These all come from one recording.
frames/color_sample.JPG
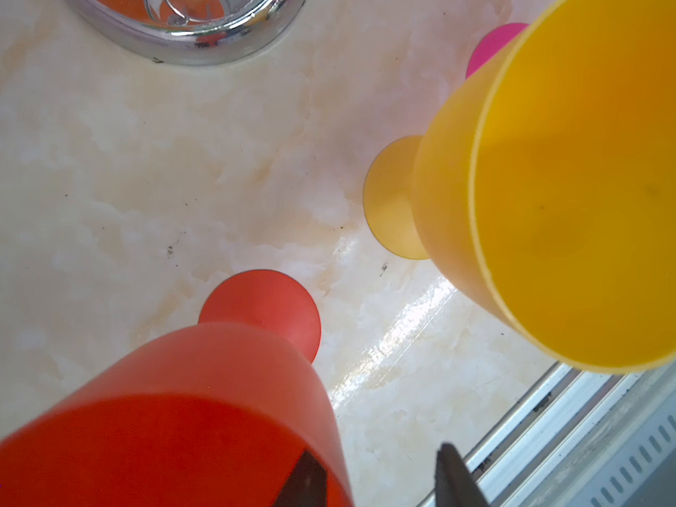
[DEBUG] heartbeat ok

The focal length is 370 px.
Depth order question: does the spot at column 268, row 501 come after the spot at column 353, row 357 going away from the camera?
Nope
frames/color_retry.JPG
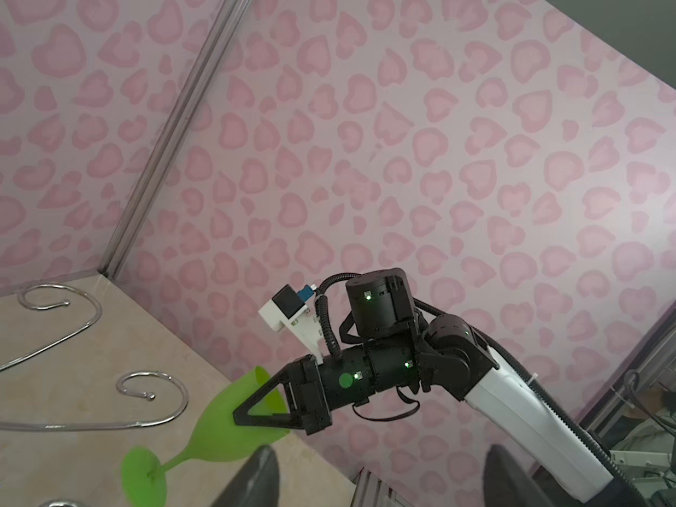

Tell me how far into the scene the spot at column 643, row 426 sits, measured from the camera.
22.7 in
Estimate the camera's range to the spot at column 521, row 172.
26.6 in
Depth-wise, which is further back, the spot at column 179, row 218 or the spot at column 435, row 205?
The spot at column 179, row 218
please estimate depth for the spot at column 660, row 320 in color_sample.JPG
3.4 in
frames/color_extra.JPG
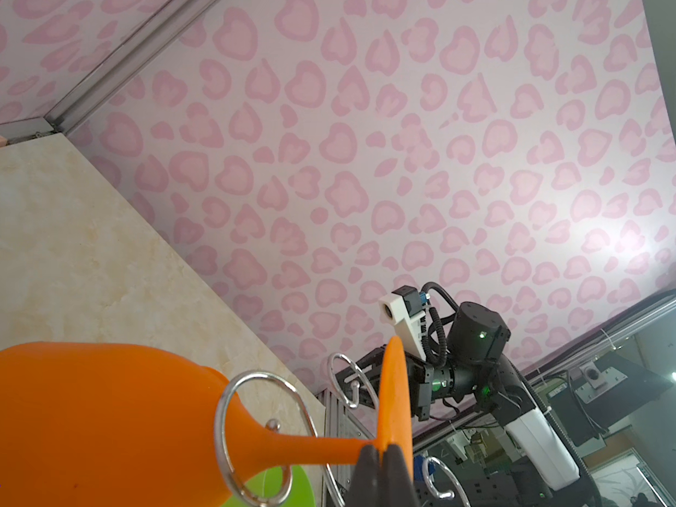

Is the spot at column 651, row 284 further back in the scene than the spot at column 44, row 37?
Yep
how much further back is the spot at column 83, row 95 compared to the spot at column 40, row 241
5.4 in
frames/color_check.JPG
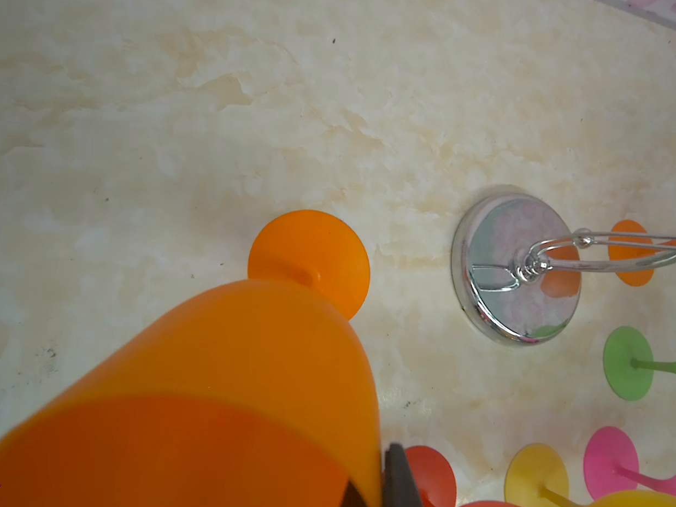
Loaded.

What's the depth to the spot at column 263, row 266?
9.0 in
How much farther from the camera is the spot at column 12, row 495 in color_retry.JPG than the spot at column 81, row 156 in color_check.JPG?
7.1 in
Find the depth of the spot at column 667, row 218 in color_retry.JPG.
23.9 in
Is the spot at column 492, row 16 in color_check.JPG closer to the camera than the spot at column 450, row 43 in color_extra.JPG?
Yep
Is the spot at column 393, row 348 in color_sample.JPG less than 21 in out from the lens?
Yep
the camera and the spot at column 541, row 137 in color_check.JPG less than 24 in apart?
Yep
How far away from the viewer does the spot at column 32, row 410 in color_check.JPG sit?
10.4 in
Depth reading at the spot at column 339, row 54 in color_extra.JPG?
25.0 in
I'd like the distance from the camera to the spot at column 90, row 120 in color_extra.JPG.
26.9 in
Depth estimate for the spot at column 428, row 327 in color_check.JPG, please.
13.1 in
